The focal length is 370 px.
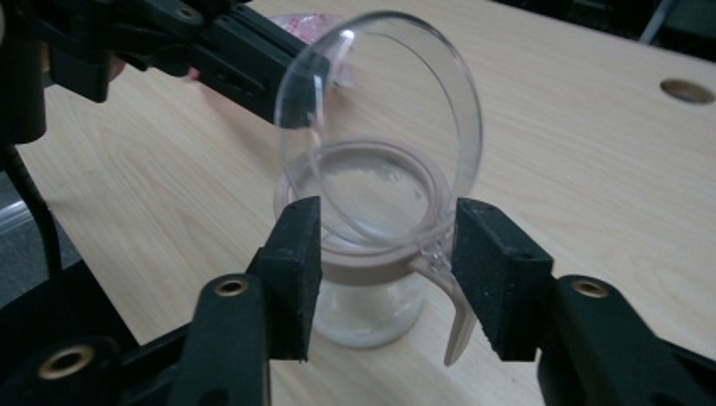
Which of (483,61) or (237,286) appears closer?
(237,286)

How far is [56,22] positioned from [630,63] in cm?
52.8

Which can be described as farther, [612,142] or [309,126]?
[612,142]

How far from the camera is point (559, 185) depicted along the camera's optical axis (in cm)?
29.6

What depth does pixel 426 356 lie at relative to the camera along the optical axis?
8.22 inches

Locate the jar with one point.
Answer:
[372, 246]

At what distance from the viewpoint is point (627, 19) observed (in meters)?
1.647

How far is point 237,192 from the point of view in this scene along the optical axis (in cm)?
29.5

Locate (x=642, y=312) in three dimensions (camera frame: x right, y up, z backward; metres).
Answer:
(0.176, -0.068, -0.224)

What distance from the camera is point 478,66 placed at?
0.420 m

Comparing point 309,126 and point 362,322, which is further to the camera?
point 362,322

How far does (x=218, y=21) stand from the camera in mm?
115

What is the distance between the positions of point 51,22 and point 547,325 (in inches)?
6.24

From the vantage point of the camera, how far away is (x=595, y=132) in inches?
13.38

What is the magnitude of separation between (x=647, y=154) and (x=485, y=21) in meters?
0.287

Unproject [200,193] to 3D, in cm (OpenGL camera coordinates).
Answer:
(-12.6, 0.7, -29.4)

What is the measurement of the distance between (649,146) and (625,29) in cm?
179.5

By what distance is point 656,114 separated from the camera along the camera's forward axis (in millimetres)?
359
